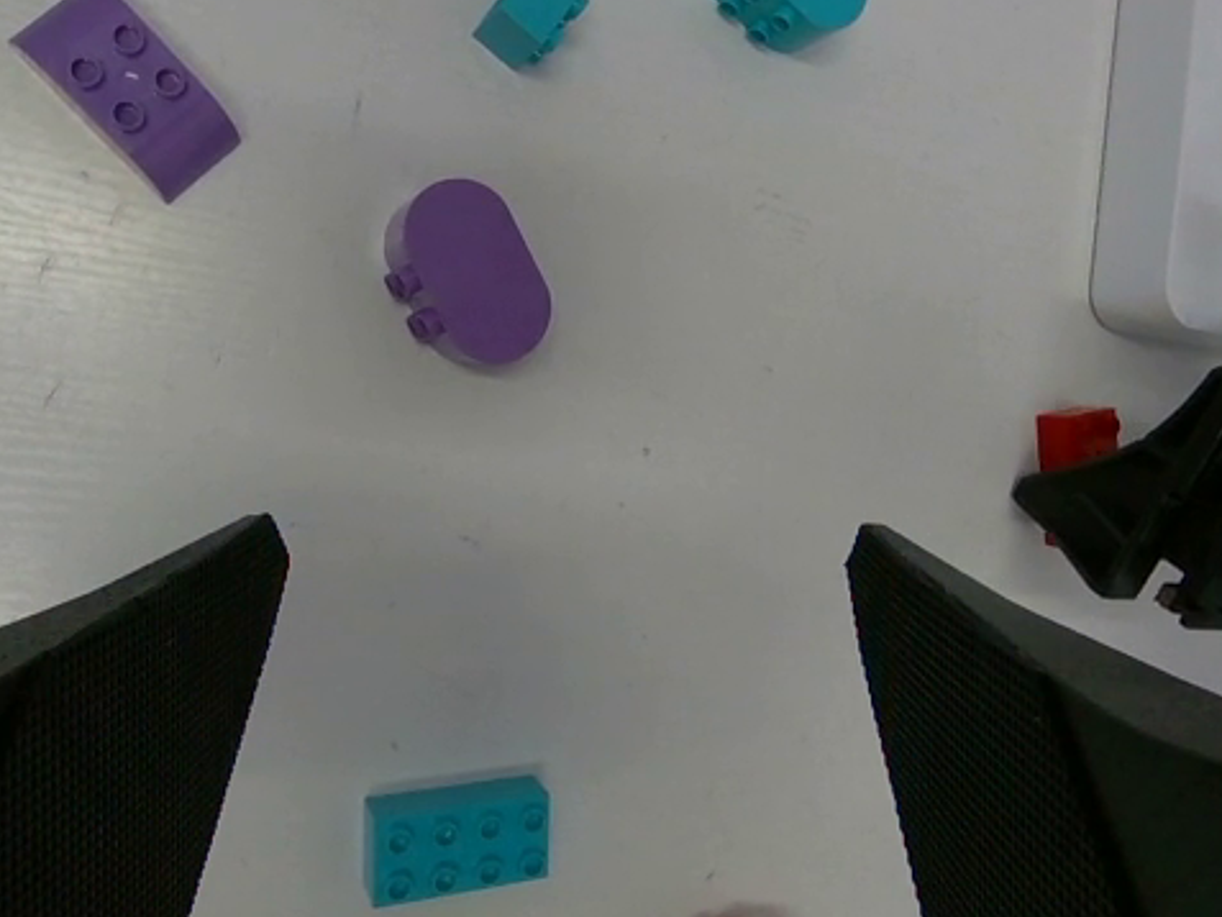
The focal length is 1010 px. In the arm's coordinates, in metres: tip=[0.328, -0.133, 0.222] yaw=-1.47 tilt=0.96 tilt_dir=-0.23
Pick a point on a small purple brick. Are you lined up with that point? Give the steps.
Small purple brick: at (96, 49)
Spot straight below the gripper: (336, 469)
Offset right in the image ≈ -0.074 m
Offset up in the image ≈ 0.123 m
Image right, in the arm's axes = (cos(yaw), sin(yaw)) = (cos(-1.47), sin(-1.47)) = (0.101, -0.995)
Image up, in the arm's axes = (-sin(yaw), cos(yaw)) = (0.995, 0.101)
Move = offset right × image right + offset up × image up = -0.074 × (0.101, -0.995) + 0.123 × (0.995, 0.101) = (0.115, 0.086) m
Goal = tip + move = (0.328, -0.133) + (0.115, 0.086) = (0.443, -0.047) m
Length of the move = √(0.115² + 0.086²) = 0.144 m
Lined up (within 0.02 m)? 0.144 ≥ 0.02, so no
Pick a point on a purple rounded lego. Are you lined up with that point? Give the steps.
Purple rounded lego: at (464, 270)
Spot straight below the gripper: (336, 469)
Offset right in the image ≈ 0.035 m
Offset up in the image ≈ 0.065 m
Image right, in the arm's axes = (cos(yaw), sin(yaw)) = (cos(-1.47), sin(-1.47)) = (0.101, -0.995)
Image up, in the arm's axes = (-sin(yaw), cos(yaw)) = (0.995, 0.101)
Move = offset right × image right + offset up × image up = 0.035 × (0.101, -0.995) + 0.065 × (0.995, 0.101) = (0.068, -0.028) m
Goal = tip + move = (0.328, -0.133) + (0.068, -0.028) = (0.396, -0.161) m
Length of the move = √(0.068² + (-0.028)²) = 0.074 m
Lined up (within 0.02 m)? 0.074 ≥ 0.02, so no
